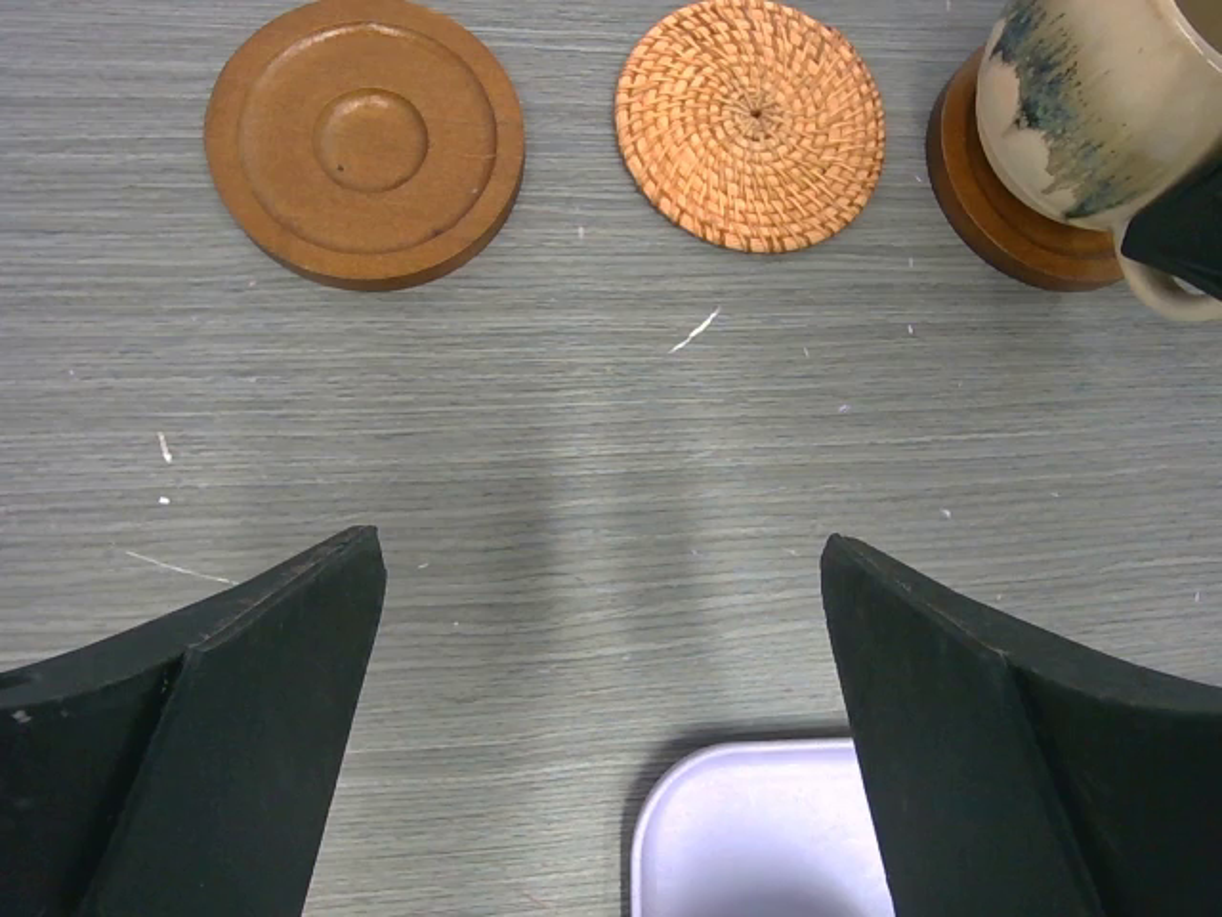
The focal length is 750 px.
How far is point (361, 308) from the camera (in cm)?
26.1
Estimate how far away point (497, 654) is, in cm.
24.8
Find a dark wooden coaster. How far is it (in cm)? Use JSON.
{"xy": [1012, 211], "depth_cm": 28.3}
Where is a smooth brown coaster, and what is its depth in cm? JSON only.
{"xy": [363, 138], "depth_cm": 26.6}
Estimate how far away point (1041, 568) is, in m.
0.28
